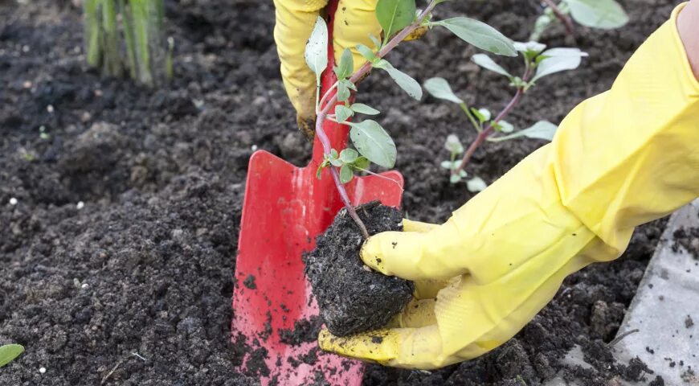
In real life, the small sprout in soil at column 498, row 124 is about 4.8 inches long.
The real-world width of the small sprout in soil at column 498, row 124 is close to 3.2 inches.
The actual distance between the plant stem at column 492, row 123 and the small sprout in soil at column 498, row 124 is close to 0.3 inches.
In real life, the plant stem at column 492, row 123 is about 3.9 inches long.
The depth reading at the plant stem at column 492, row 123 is 30.7 inches.
